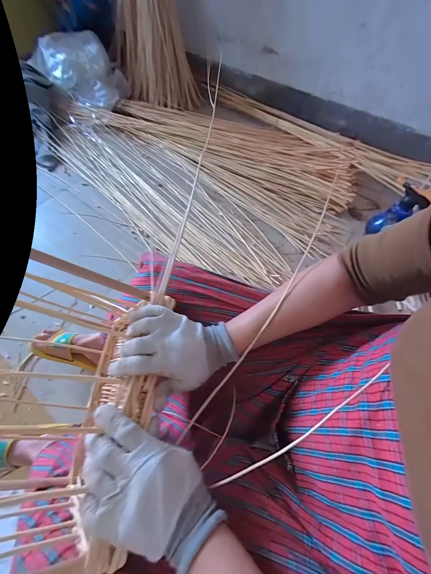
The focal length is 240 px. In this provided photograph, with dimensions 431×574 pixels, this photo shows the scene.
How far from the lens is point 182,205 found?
1.07 meters

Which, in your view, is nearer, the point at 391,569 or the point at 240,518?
the point at 391,569

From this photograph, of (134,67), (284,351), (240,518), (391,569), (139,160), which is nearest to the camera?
(391,569)

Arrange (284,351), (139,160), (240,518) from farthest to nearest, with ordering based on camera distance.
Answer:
(139,160)
(284,351)
(240,518)

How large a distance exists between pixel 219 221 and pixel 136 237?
1.159 feet

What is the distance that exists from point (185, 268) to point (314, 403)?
0.29 meters

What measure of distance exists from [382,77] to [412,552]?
142.1 cm

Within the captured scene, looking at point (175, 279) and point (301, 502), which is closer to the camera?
point (301, 502)

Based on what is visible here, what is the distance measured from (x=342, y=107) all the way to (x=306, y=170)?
1.284 feet

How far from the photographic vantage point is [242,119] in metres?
1.37

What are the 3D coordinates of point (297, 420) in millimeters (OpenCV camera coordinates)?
(115, 186, 341)

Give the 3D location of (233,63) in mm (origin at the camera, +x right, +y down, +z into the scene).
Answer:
(98, -1211, 1324)

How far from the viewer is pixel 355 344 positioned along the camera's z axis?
355 millimetres

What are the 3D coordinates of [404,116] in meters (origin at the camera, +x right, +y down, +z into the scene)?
(0.843, -0.763, 1.092)

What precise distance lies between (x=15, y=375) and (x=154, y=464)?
708mm

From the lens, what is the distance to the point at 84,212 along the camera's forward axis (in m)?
1.04

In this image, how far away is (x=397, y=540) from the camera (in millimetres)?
215

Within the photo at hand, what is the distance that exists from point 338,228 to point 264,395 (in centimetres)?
89.9

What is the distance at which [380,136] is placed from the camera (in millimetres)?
1165

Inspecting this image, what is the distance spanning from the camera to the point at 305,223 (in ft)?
3.42

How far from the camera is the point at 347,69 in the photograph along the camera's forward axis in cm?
99.1

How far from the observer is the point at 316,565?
0.27 m

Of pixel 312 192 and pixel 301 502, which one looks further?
pixel 312 192
